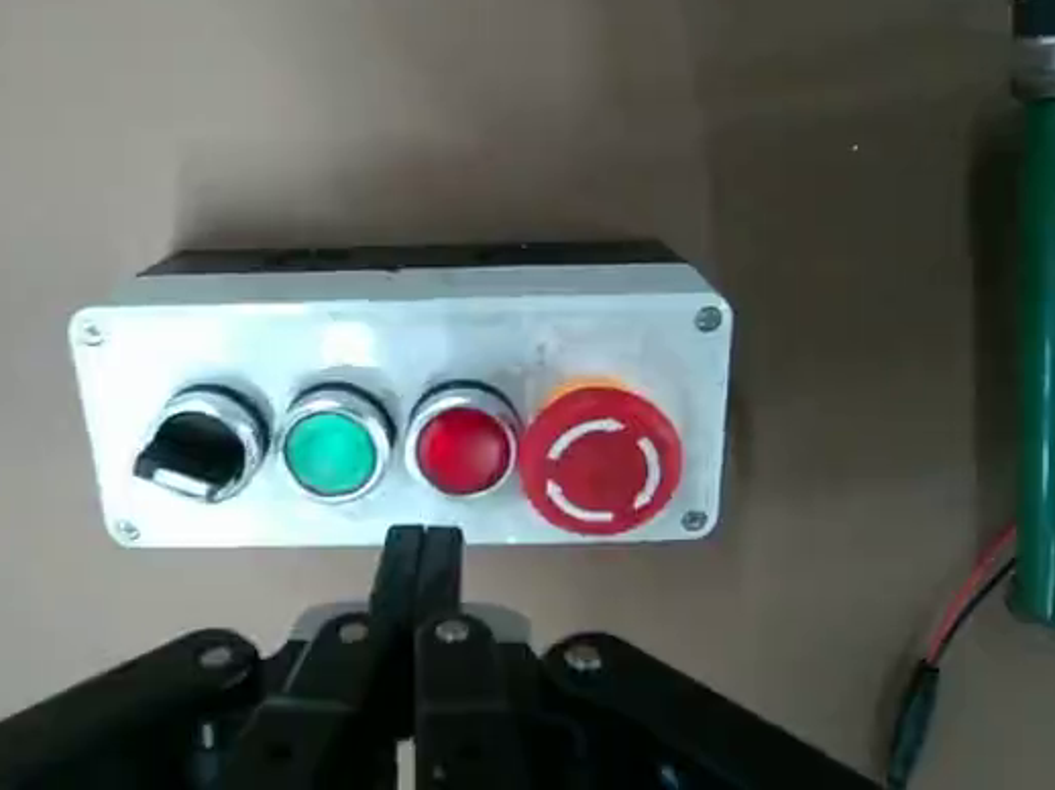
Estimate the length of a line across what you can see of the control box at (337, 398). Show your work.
Physical size ~ 16.9 cm
Edges: (81, 404), (727, 390)
Size in the image = sqrt((727 - 81)**2 + (404 - 390)**2) = 646 px
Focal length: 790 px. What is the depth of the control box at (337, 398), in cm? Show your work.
Distance from the camera = focal length * physical size / size in the image = 790 * 16.9 / 646 = 20.7 cm
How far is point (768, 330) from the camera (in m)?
0.268
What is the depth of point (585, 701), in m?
0.098
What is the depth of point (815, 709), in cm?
31.4
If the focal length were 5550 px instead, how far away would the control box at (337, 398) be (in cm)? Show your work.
Distance from the camera = focal length * physical size / size in the image = 5550 * 16.9 / 646 = 145.2 cm
